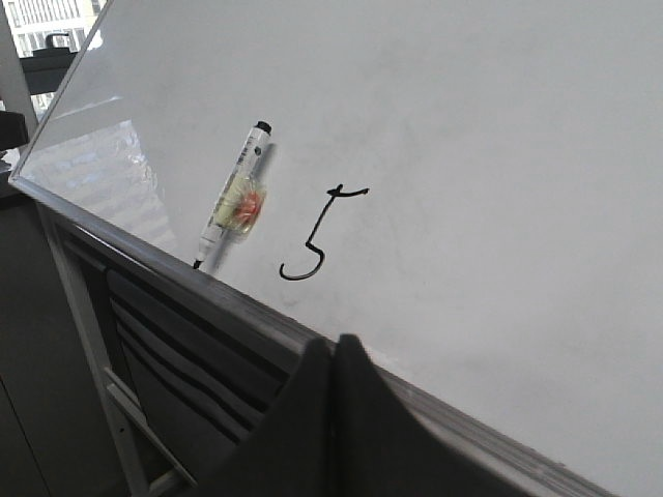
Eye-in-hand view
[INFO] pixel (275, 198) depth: 16.1 inches.
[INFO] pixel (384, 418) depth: 3.1 inches.
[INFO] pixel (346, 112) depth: 15.5 inches.
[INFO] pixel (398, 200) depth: 13.2 inches.
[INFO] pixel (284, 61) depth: 18.4 inches.
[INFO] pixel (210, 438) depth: 24.1 inches.
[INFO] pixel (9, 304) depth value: 36.4 inches.
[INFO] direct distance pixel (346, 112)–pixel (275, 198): 3.5 inches.
